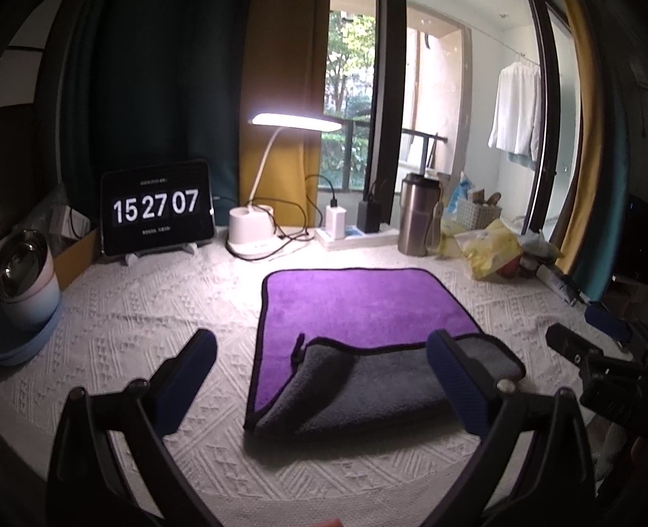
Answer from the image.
Question: Does point (489, 326) lie farther from the camera than point (479, 197)?
Answer: No

Question: Judging by depth only, is point (453, 328) nearer to the viewer than point (416, 91)?
Answer: Yes

Question: Is point (282, 285) less than 90 centimeters away from where the picture was taken?
Answer: Yes

Question: whether point (184, 69) is farther from the viewer than point (206, 451)
Answer: Yes

